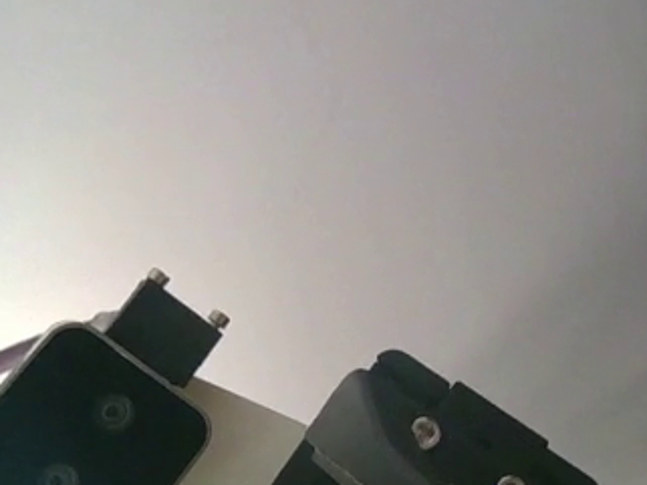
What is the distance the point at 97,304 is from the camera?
71.2cm

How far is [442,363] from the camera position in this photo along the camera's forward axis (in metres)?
0.70

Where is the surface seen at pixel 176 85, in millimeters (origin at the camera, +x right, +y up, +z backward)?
(-124, 133, -695)

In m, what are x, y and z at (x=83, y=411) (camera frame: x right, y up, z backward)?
(-0.052, -0.037, -0.175)

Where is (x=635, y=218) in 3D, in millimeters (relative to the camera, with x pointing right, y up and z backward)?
(276, 22, -679)

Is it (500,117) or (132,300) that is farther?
(500,117)

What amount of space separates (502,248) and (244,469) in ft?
1.76

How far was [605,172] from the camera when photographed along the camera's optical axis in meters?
0.68

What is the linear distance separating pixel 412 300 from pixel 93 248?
0.930 ft

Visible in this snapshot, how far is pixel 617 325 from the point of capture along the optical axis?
69.0 centimetres

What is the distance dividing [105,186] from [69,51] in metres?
0.12

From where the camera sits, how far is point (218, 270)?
709mm

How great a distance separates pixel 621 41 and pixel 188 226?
0.41 metres

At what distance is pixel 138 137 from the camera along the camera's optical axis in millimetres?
701

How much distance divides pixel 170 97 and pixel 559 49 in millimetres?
335

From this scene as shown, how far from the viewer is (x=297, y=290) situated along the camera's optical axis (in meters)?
0.71

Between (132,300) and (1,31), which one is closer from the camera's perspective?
(132,300)

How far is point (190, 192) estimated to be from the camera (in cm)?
70.3

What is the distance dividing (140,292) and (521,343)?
0.56m

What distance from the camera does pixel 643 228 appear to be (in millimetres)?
679
